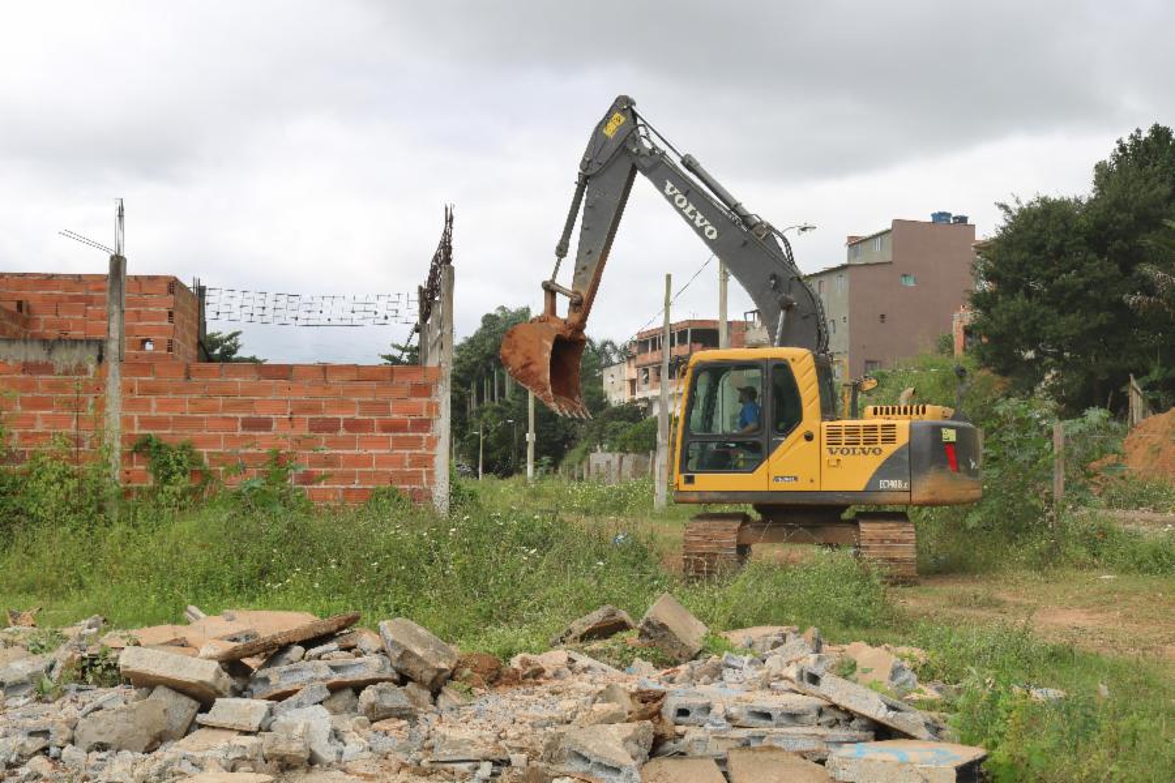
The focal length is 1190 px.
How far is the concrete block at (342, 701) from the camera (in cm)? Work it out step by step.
Edges: (322, 702), (358, 702)
True size ≈ 16.5 cm
Apparent size = 358 - 322 = 36 px
Distance = focal length · true size / apparent size = 1190 · 16.5 / 36 = 545.4 cm
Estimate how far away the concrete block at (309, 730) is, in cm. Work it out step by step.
Edges: (277, 713), (337, 760)
True size ≈ 32.4 cm
Apparent size = √((337 - 277)² + (760 - 713)²) = 76 px
Distance = focal length · true size / apparent size = 1190 · 32.4 / 76 = 507.3 cm
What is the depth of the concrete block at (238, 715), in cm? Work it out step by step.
Edges: (198, 715), (268, 721)
True size ≈ 30.5 cm
Apparent size = √((268 - 198)² + (721 - 715)²) = 70 px
Distance = focal length · true size / apparent size = 1190 · 30.5 / 70 = 518.5 cm
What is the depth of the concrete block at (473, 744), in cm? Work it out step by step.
Edges: (431, 751), (507, 750)
True size ≈ 31.4 cm
Apparent size = √((507 - 431)² + (751 - 750)²) = 76 px
Distance = focal length · true size / apparent size = 1190 · 31.4 / 76 = 491.7 cm
